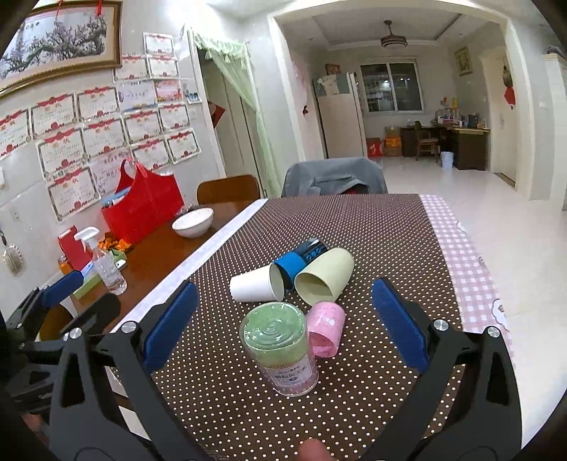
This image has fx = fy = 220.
Q: Depth estimate for pixel column 420, row 320, please. Answer in centimetres. Just the number.
A: 7.0
Q: How far is it from pixel column 330, row 164 over to pixel column 284, row 82 in centimetres? Just the number.
A: 167.4
Q: Can you tell how far pixel column 214, row 99 is from the camera in centimetres? Just the number.
A: 223.1
Q: Now find how far pixel column 129, row 126 is from pixel column 214, row 99. Answer in centimetres. Just the number.
A: 156.8
